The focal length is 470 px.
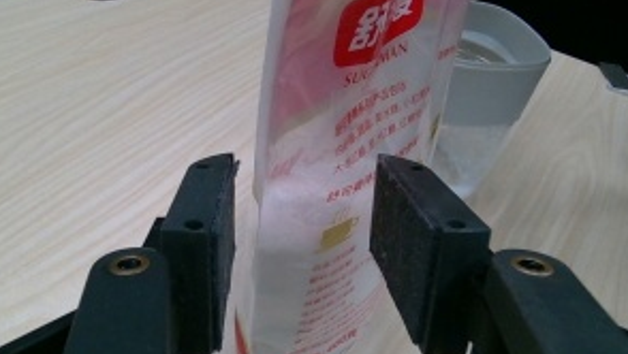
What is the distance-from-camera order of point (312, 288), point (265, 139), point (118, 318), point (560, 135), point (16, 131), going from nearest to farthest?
1. point (118, 318)
2. point (265, 139)
3. point (312, 288)
4. point (16, 131)
5. point (560, 135)

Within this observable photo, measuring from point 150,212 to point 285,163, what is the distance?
187mm

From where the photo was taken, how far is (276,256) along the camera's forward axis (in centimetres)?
12.3

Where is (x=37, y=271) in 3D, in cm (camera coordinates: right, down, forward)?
(-14.3, 4.9, 22.5)

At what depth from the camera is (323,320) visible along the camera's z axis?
16.4 centimetres

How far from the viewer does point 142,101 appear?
0.340 metres

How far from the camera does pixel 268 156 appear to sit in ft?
0.329

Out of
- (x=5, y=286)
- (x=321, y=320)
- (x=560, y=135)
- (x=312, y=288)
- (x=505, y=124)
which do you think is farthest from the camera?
(x=560, y=135)

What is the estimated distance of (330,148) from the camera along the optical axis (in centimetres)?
10.7

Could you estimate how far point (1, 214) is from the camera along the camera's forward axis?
24.6cm

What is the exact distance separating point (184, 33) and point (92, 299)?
400 mm

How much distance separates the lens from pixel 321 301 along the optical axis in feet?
0.500

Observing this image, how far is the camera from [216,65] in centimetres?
39.0

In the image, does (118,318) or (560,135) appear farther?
(560,135)

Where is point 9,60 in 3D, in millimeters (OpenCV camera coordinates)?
(-242, -93, 351)

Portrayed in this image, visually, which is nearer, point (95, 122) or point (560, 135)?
point (95, 122)

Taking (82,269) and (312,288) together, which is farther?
(82,269)

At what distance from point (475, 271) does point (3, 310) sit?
8.78 inches

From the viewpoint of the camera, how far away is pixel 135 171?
0.287m

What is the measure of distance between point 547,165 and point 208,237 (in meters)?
0.341

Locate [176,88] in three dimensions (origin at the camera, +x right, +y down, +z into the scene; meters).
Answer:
(-0.108, -0.069, 0.358)

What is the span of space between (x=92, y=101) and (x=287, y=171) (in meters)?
0.281

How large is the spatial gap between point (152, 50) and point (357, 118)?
0.332 meters
